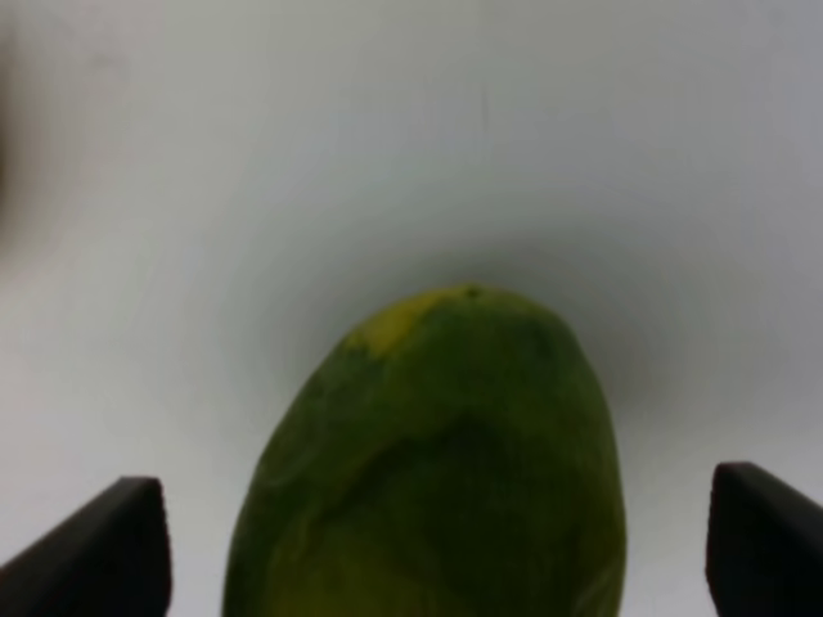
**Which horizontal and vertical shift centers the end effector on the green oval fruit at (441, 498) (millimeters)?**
left: 1, up: 11

